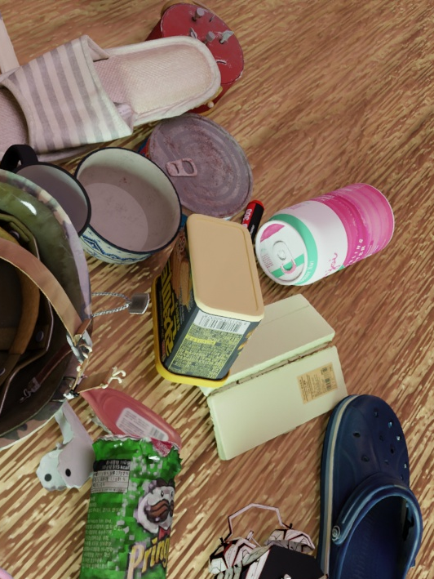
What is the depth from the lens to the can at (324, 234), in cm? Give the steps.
Edges: (258, 262), (392, 208)
Physical size parallel to the image plane ≈ 16.7 cm
Size in the image = √((392 − 258)² + (262 − 208)²) = 144 px
Focal length ≈ 750 px
Depth = focal length × physical size ÷ size in the image = 750 × 16.7 ÷ 144 = 87.0 cm
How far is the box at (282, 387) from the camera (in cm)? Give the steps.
Edges: (203, 393), (334, 330)
Physical size parallel to the image plane ≈ 15.1 cm
Size in the image = √((334 − 203)² + (393 − 330)²) = 145 px
Depth = focal length × physical size ÷ size in the image = 750 × 15.1 ÷ 145 = 78.1 cm
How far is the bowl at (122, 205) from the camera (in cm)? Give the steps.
Edges: (126, 148), (126, 264)
Physical size parallel to the image plane ≈ 11.4 cm
Size in the image = 264 − 148 = 116 px
Depth = focal length × physical size ÷ size in the image = 750 × 11.4 ÷ 116 = 73.7 cm
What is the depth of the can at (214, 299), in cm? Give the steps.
Edges: (199, 214), (207, 386)
Physical size parallel to the image plane ≈ 16.3 cm
Size in the image = √((207 − 199)² + (386 − 214)²) = 172 px
Depth = focal length × physical size ÷ size in the image = 750 × 16.3 ÷ 172 = 71.1 cm
